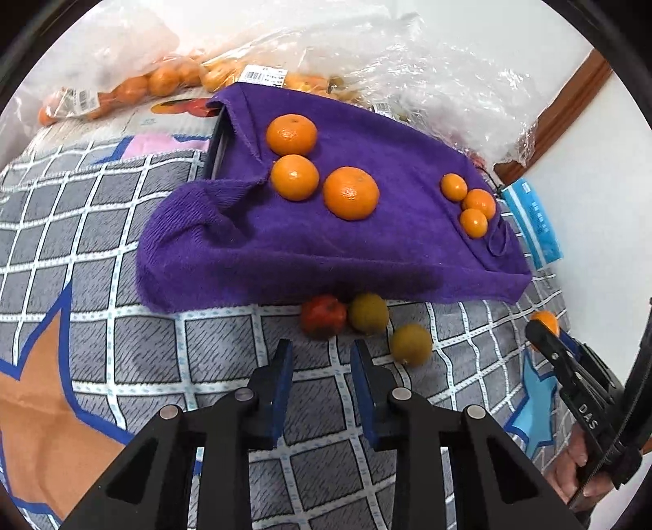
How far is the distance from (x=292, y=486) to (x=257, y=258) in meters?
0.112

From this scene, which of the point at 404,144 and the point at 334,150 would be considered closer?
the point at 334,150

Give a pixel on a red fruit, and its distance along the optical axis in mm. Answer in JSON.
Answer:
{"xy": [324, 316], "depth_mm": 125}

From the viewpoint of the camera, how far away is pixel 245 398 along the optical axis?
71 mm

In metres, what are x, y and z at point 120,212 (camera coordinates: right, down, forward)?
(-0.132, -0.046, 0.120)

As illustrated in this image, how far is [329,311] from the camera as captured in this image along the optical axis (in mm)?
126

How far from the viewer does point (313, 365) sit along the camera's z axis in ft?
0.426

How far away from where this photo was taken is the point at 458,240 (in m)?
0.230

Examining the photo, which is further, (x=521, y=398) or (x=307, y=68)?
(x=307, y=68)

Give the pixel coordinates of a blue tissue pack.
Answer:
(534, 224)

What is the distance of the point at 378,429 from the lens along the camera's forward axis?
62 mm

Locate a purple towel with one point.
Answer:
(326,253)

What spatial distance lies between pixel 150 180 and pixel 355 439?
0.692ft

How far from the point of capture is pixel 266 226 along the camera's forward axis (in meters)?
0.151

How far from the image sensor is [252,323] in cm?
12.7

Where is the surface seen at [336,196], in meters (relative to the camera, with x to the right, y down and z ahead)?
(0.010, -0.058, 0.161)

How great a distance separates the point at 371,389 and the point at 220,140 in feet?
0.595

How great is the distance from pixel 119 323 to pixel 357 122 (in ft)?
0.911

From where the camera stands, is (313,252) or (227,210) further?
(313,252)

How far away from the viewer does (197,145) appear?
164mm
